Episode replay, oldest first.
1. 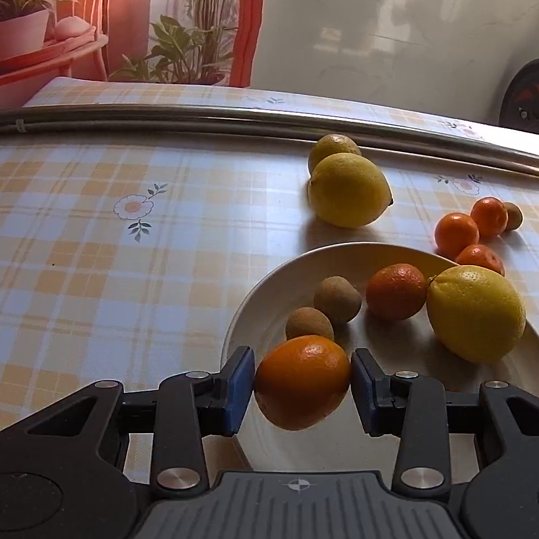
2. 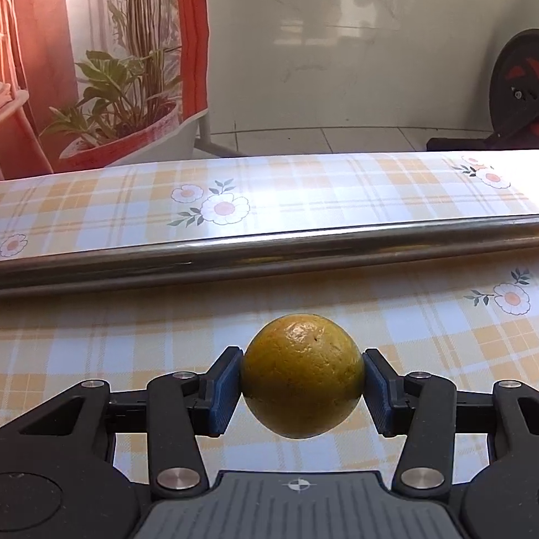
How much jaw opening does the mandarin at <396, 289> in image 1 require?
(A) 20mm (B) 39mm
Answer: B
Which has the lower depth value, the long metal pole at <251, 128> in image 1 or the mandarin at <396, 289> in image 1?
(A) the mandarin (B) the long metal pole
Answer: A
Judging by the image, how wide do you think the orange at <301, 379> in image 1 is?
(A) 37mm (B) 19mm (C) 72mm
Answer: A
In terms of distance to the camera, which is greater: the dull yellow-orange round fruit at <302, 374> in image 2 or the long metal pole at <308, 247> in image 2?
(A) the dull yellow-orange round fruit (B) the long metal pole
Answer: B
